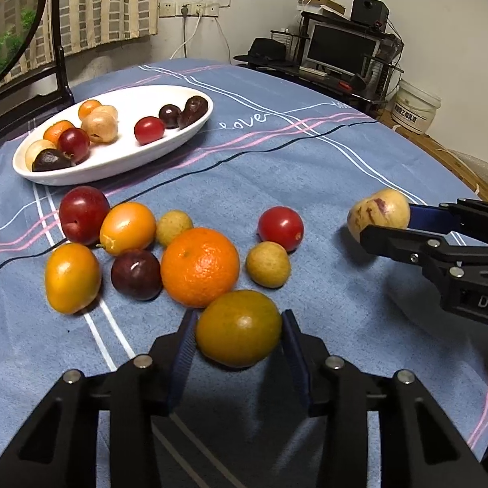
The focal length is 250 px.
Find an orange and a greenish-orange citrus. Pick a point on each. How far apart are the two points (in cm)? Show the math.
Orange: at (200, 266), depth: about 12.2 cm
Greenish-orange citrus: at (238, 328), depth: about 10.1 cm
Offset across the image: about 3.1 cm
Depth offset = 12.2 - 10.1 = 2.1 cm
Distance = sqrt(offset across the image^2 + depth offset^2) = sqrt(3.1^2 + 2.1^2) = 3.7 cm
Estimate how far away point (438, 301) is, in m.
0.148
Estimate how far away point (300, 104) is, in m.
0.347
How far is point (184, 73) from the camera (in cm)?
40.9
